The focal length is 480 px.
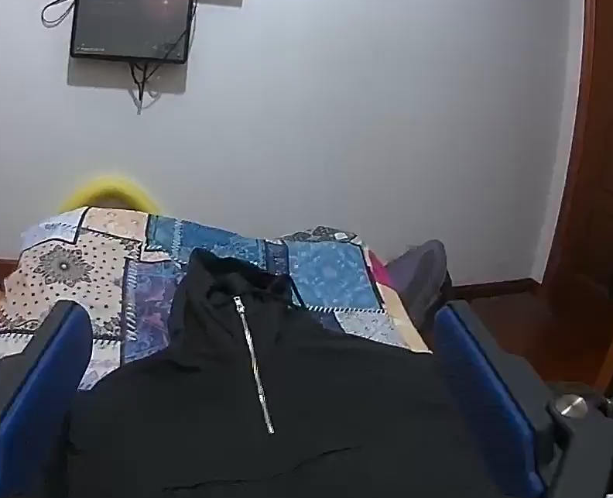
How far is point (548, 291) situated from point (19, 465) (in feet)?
8.552

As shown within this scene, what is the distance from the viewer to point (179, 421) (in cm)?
49.6

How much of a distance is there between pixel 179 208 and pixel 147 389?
1.177m

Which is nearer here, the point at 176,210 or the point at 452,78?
the point at 176,210

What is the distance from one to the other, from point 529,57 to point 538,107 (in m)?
0.248

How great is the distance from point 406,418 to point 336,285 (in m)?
0.504

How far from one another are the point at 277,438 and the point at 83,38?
1.330 meters

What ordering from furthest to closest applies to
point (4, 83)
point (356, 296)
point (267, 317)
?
1. point (4, 83)
2. point (356, 296)
3. point (267, 317)

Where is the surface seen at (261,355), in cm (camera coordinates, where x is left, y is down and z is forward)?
(5.4, 13.5, 58.8)

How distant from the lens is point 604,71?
6.005 feet

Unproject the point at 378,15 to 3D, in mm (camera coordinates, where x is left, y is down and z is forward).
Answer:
(-286, -866, 1630)

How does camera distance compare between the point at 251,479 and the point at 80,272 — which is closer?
the point at 251,479

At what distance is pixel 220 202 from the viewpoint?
169.1 cm

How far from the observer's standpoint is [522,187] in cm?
218.4

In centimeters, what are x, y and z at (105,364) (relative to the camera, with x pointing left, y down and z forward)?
(28.3, 17.4, 63.1)

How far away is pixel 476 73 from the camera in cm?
186.8

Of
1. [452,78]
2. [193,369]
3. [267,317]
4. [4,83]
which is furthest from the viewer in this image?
[452,78]

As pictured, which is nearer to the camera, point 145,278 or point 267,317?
point 267,317

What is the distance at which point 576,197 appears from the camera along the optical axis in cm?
209.9

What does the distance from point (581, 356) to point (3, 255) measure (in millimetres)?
2371

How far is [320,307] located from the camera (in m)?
0.924

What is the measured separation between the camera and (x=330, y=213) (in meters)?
1.857

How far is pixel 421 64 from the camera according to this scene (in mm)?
1762
